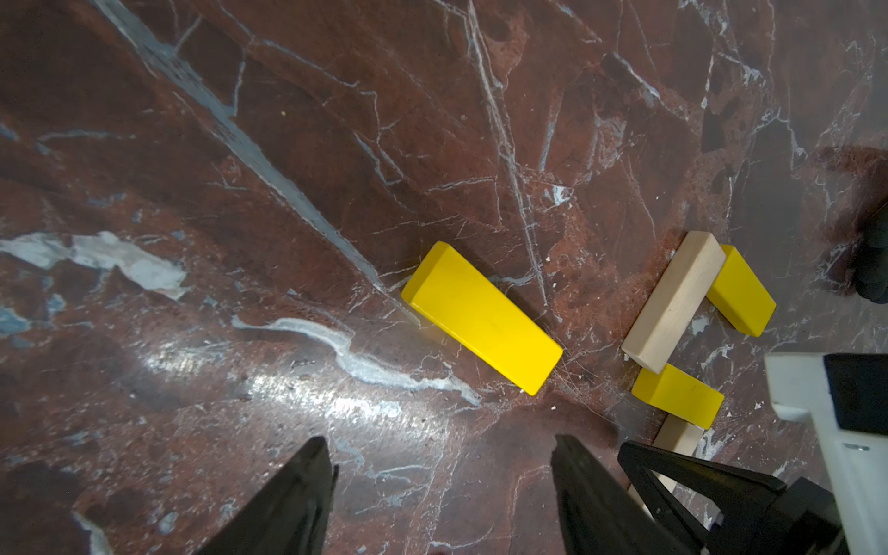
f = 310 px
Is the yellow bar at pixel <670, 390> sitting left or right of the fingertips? Right.
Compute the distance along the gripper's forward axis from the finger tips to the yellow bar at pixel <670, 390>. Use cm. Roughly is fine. Approx. 10 cm.
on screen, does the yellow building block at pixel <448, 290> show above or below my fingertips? Above.
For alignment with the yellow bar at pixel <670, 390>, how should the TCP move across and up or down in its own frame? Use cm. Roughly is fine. Right by 16 cm and down by 8 cm.
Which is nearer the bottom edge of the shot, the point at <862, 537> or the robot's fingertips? The point at <862, 537>.
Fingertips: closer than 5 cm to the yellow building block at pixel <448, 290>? No.
